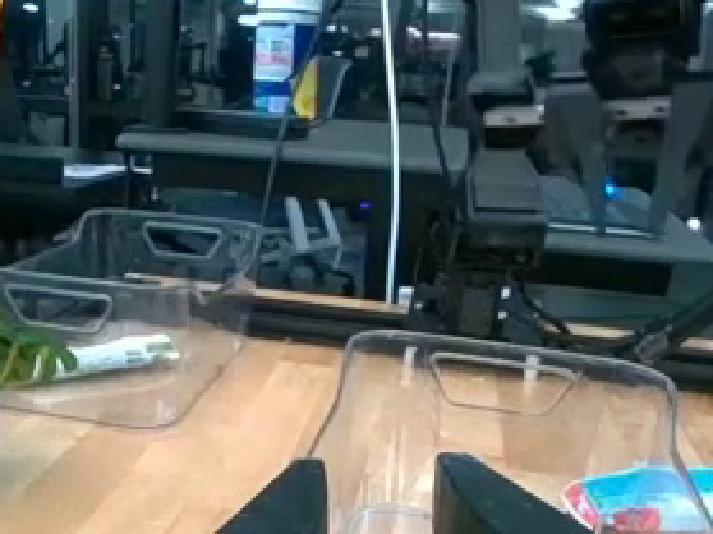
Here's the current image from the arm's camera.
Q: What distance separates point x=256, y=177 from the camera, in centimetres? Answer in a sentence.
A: Along the camera's viewing axis, point x=256, y=177 is 110.4cm out.
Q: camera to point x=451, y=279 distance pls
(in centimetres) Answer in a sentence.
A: Relative to the camera, point x=451, y=279 sits at a depth of 74.9cm.
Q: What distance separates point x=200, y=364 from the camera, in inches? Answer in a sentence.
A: Point x=200, y=364 sits 24.8in from the camera.
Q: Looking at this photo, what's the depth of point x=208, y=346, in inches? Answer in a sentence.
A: In this image, the depth of point x=208, y=346 is roughly 25.0in.
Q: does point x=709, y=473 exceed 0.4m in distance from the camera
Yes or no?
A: Yes
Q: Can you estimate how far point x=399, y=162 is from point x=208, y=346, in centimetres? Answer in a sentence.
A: Point x=208, y=346 and point x=399, y=162 are 51.5cm apart.
